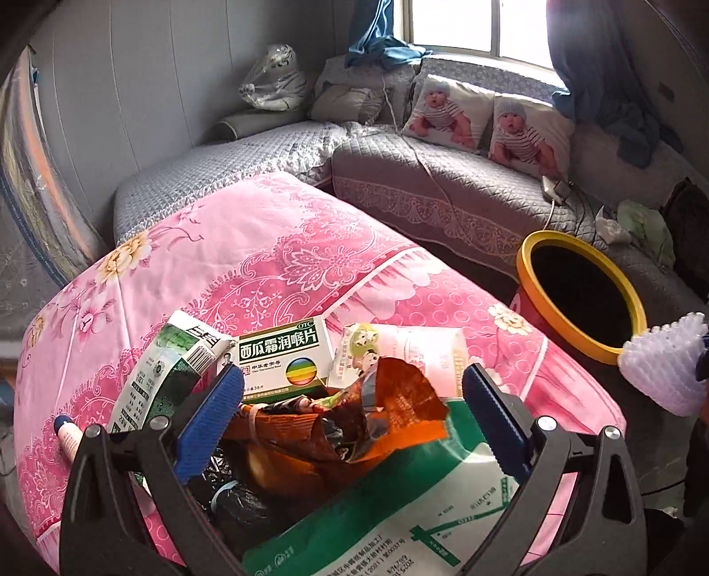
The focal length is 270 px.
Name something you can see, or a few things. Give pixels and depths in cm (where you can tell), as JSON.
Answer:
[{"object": "green medicine box", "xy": [284, 359], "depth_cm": 19.5}, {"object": "grey quilted sofa", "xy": [443, 186], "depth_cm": 81.8}, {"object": "small tube", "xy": [67, 437]}, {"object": "orange wrapper", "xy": [368, 421], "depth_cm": 10.7}, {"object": "pink bed", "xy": [275, 248], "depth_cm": 31.6}, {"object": "bin", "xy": [576, 253], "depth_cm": 38.8}]

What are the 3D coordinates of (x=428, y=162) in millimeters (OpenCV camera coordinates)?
(257, -438, 859)

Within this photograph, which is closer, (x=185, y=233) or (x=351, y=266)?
(x=351, y=266)

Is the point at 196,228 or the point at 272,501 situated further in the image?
the point at 196,228

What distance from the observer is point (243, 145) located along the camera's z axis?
120.3 cm

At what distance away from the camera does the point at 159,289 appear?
28.7cm

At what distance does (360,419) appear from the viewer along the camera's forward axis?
0.350 feet

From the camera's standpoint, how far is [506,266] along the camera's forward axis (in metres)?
0.774

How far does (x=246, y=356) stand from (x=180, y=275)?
0.188 meters

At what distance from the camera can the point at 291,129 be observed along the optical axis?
1.364 meters

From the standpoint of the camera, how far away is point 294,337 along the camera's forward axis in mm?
208

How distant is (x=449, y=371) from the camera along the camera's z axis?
17.2cm

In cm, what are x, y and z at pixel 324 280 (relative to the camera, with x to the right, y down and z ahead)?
(-3.1, -0.7, 27.6)

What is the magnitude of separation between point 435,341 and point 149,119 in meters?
1.898

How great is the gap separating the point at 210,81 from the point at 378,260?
1878mm

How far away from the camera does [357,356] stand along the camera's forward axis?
179mm

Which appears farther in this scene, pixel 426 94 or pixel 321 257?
pixel 426 94

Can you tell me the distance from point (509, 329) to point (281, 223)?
30.4 centimetres
